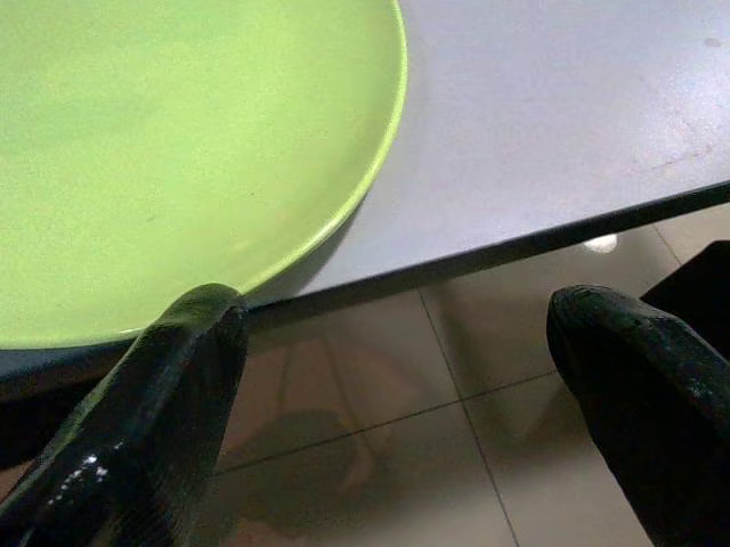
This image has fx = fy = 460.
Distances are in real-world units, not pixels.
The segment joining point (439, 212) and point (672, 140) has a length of 99 millimeters.
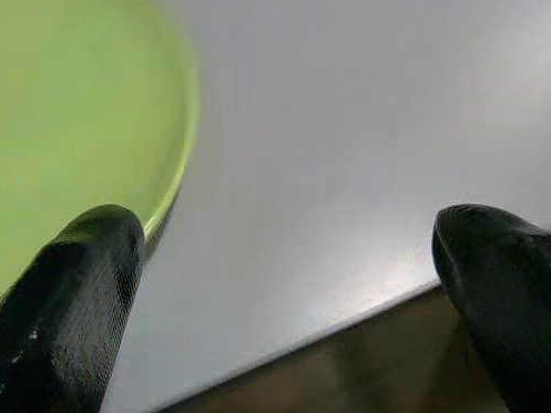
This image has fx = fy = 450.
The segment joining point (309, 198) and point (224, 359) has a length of 65 millimeters.
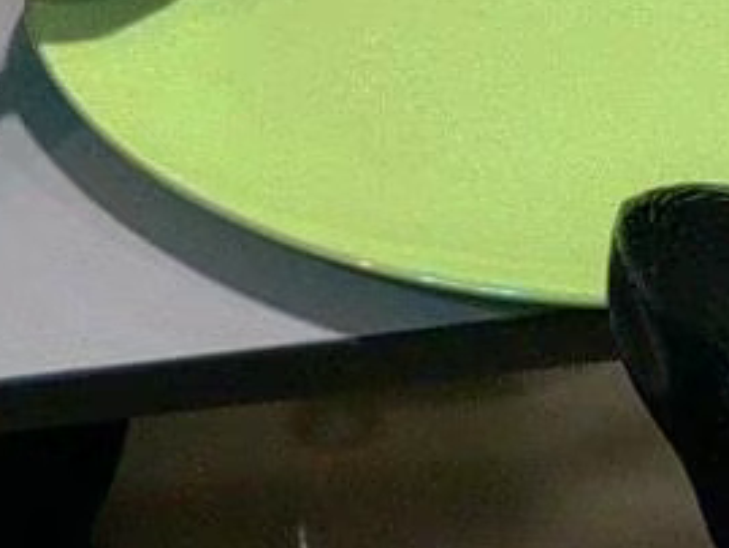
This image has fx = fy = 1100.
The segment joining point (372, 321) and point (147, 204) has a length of 57 millimeters.
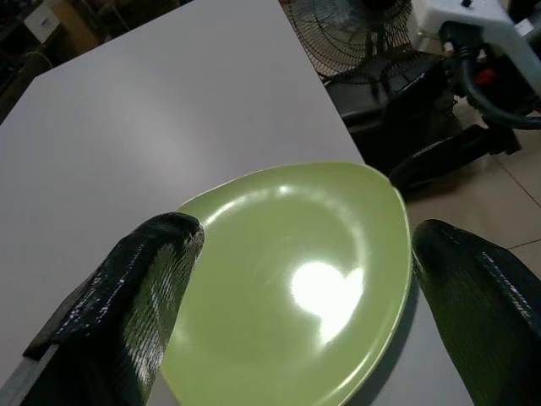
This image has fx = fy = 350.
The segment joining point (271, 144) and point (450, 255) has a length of 313 millimeters.
